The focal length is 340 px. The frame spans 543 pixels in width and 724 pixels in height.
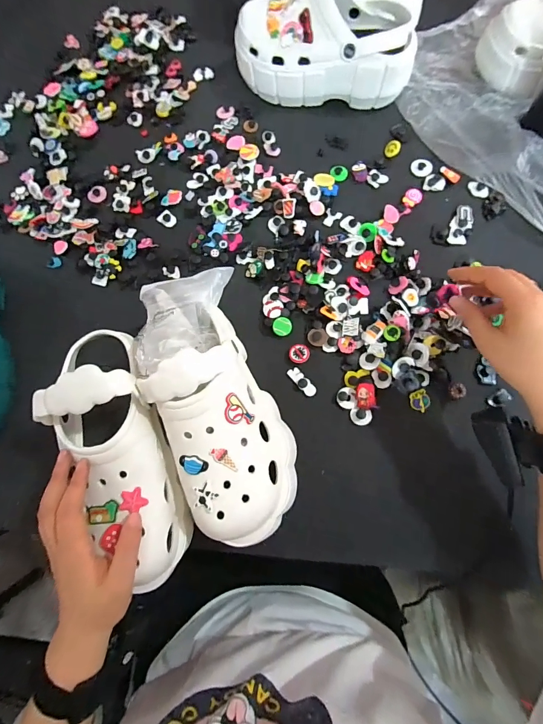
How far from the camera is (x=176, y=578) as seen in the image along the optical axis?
53.0 cm

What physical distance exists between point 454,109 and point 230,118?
333mm

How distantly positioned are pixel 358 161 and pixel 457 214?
15.5 cm

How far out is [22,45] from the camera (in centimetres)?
57.0

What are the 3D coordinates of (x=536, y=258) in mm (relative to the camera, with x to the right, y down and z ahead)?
(348, -136, 453)

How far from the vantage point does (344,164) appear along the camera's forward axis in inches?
19.42

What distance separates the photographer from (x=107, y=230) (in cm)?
48.5

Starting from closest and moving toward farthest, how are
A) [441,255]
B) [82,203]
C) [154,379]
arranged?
[154,379] < [441,255] < [82,203]

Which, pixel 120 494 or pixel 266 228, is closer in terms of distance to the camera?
pixel 120 494

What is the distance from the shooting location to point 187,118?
53.6 cm

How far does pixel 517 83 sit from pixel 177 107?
50.0 centimetres

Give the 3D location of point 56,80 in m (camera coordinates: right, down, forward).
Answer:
(-0.347, -0.455, 0.556)

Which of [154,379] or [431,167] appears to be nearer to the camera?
[154,379]

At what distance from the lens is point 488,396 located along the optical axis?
1.324 ft

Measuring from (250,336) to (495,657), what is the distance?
75.8 cm

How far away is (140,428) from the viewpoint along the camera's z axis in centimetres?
32.8

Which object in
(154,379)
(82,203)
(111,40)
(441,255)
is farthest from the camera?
(111,40)

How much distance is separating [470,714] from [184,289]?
1.13m

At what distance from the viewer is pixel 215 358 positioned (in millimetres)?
319

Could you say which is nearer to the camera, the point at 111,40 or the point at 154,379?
the point at 154,379

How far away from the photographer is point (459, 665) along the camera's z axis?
799mm

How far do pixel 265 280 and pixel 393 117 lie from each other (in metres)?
0.33

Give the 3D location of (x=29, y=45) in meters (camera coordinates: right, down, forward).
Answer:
(-0.401, -0.525, 0.570)
